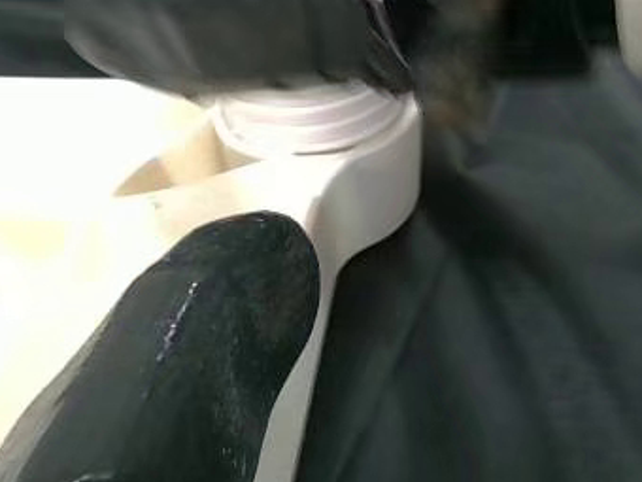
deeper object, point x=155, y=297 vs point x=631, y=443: Point x=631, y=443.
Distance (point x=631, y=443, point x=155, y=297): 12.1cm.
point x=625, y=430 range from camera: 16.0cm.
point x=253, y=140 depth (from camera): 17.8cm.
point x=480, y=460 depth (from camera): 16.1cm.
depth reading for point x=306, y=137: 17.4cm.
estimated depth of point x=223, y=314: 7.7cm.
